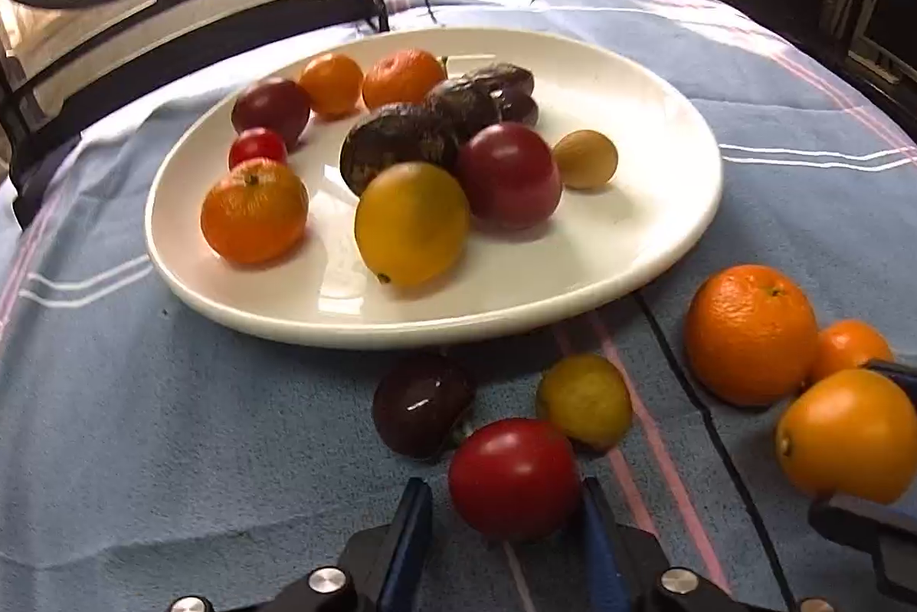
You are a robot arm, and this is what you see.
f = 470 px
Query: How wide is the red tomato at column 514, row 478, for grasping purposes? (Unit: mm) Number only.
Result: 31
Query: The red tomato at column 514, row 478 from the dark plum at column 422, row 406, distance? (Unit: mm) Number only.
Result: 32
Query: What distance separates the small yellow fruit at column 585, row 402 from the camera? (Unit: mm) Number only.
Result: 118
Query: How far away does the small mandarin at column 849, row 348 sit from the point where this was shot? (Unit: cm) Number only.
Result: 12.1
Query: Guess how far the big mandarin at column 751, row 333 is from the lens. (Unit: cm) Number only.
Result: 12.0
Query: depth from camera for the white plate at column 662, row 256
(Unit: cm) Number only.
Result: 12.8
